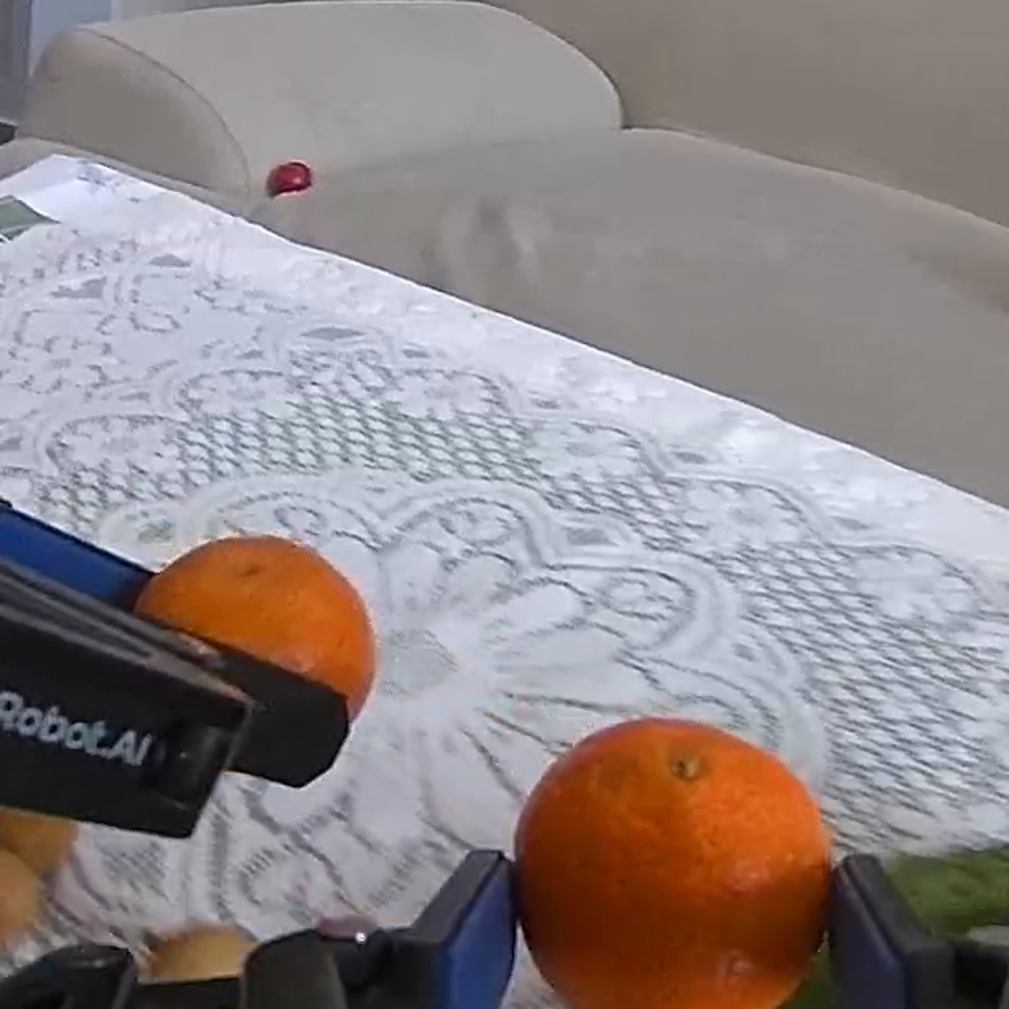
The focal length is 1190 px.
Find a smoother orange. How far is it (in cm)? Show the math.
Pixel: (671, 851)
Endpoints: (517, 884), (827, 884)
Apparent size = 827 - 517 = 310 px
True size ≈ 3.8 cm
Distance from the camera = focal length × true size / apparent size = 1190 × 3.8 / 310 = 14.6 cm
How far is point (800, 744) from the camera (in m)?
0.37
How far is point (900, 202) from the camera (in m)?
1.01
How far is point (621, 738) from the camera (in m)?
0.15
